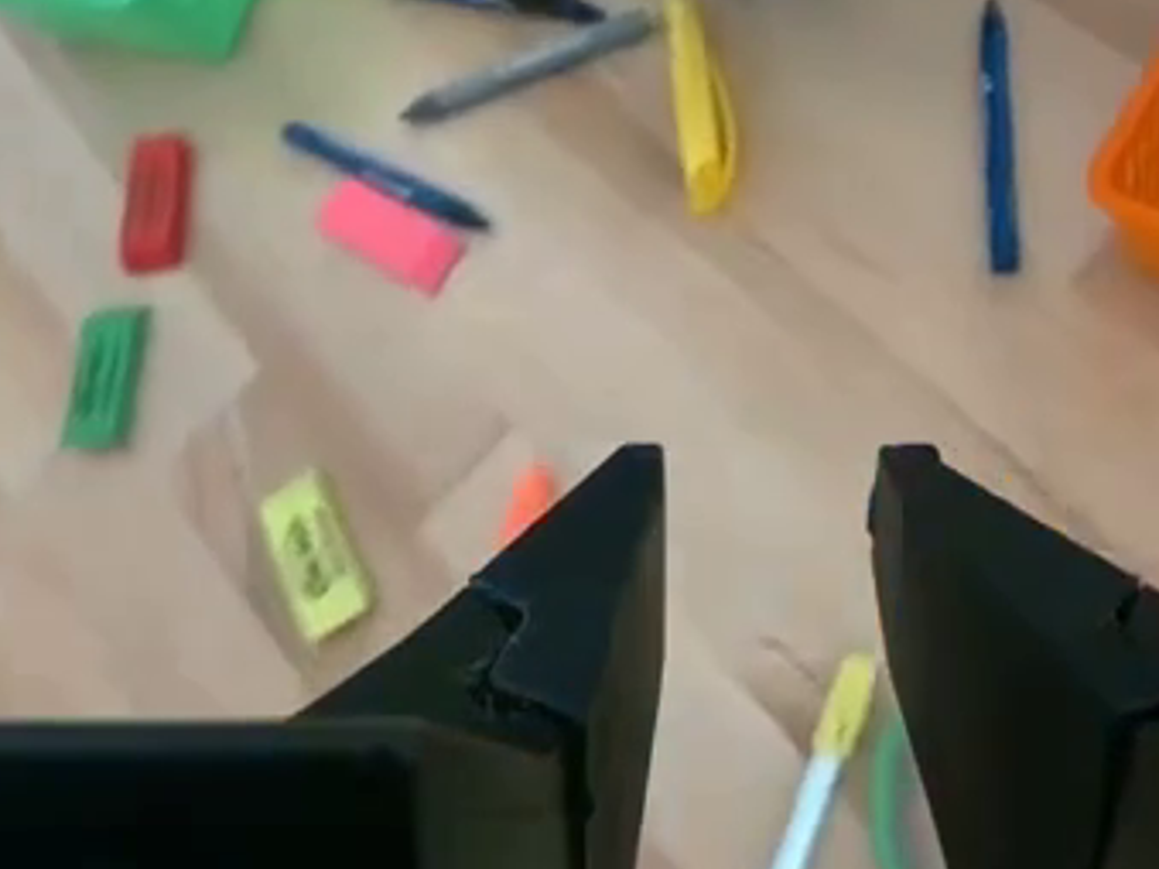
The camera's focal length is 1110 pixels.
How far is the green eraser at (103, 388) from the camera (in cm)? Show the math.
Physical span: about 4.7 cm
Endpoints: (93, 448), (118, 310)
Span in the image = sqrt((118 - 93)^2 + (448 - 310)^2) = 140 px
Distance from the camera = focal length * physical span / span in the image = 1110 * 4.7 / 140 = 37.3 cm
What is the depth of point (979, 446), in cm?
29.5
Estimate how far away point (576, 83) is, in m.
0.366
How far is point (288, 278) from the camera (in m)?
0.366
